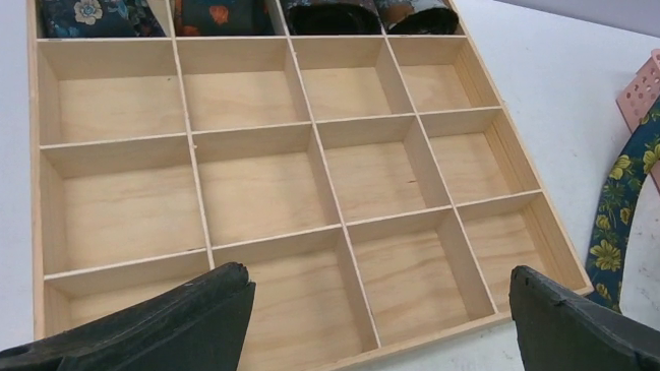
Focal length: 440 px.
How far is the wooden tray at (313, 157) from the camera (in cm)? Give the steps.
Real size: about 44.7 cm
Edges: (33, 189), (538, 178)
Size in the image = sqrt((538 - 33)^2 + (189 - 178)^2) = 505 px
Depth = focal length * real size / size in the image = 440 * 44.7 / 505 = 38.9 cm
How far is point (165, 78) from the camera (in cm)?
43.9
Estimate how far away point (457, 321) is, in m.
0.42
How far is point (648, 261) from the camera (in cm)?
52.3
